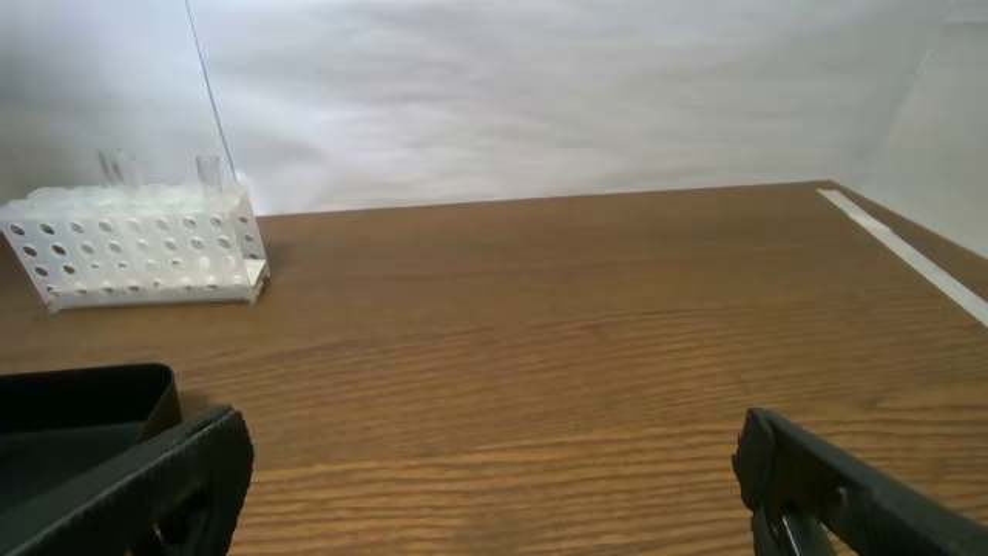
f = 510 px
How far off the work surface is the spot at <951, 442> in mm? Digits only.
0
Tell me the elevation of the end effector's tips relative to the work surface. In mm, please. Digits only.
179
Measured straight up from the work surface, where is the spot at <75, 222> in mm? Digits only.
83
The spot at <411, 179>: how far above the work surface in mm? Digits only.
34
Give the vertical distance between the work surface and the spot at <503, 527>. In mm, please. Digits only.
0
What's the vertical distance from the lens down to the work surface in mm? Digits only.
258
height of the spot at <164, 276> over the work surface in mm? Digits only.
28
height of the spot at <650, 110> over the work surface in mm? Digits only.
105
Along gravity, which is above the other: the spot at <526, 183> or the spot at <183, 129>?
spot at <183, 129>
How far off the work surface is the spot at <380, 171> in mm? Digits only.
46
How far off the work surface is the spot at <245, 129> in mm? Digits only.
103
